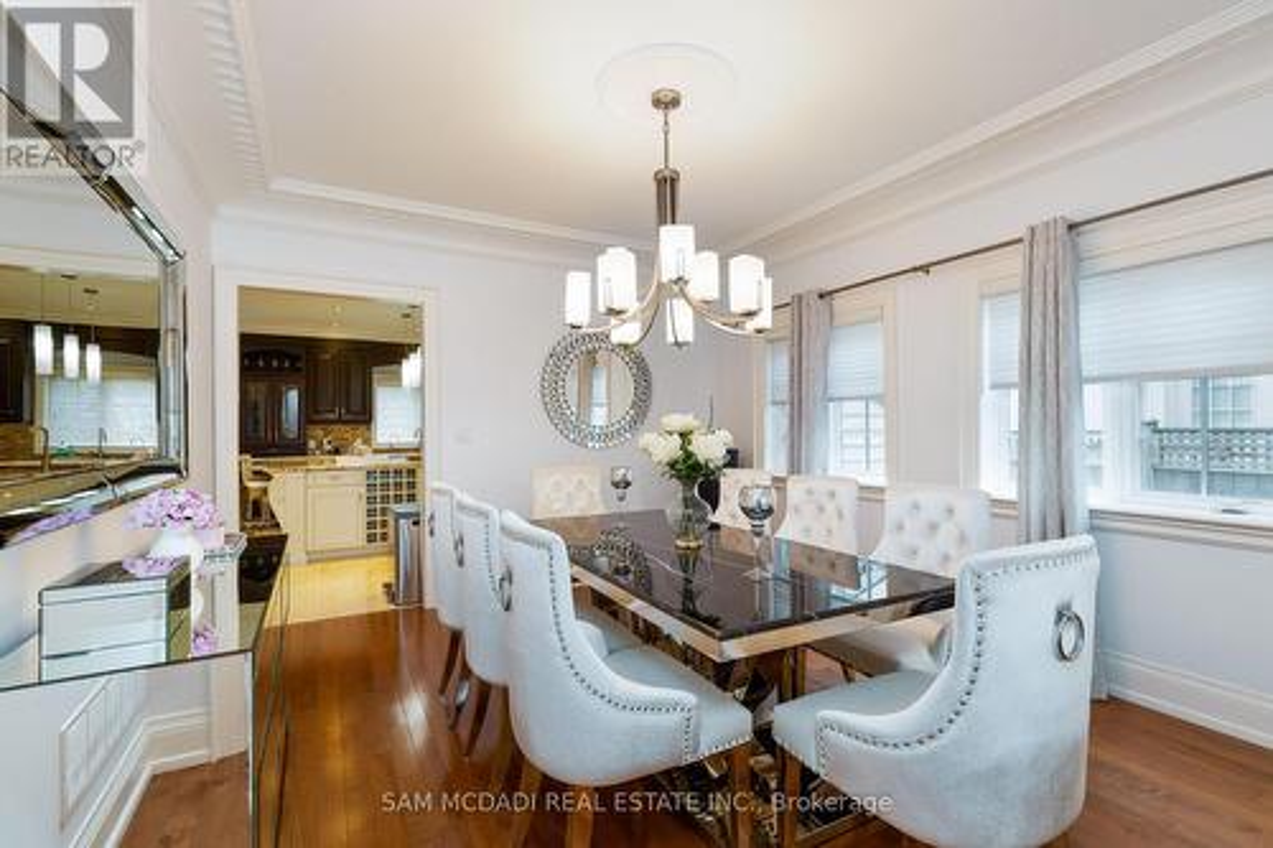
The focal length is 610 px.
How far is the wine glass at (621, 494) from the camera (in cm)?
299.0
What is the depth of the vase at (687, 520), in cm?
257.8
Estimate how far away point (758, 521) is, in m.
2.039
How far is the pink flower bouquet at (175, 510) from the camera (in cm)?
177.0
